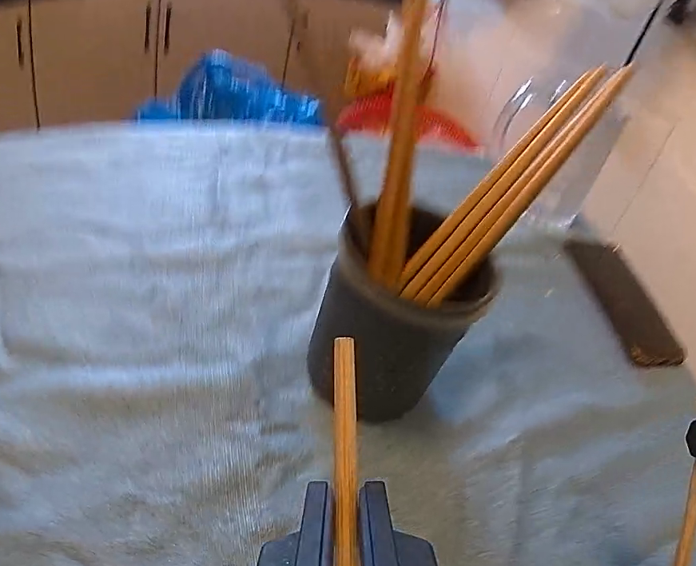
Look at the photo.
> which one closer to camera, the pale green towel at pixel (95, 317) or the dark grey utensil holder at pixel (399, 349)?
the dark grey utensil holder
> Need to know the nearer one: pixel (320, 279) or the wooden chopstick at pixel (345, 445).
the wooden chopstick at pixel (345, 445)
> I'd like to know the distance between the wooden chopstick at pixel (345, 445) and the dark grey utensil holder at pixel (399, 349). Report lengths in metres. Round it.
0.10 meters
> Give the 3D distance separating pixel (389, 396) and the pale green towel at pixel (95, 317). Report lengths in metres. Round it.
0.19 meters
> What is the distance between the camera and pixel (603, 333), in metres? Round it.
0.39 meters
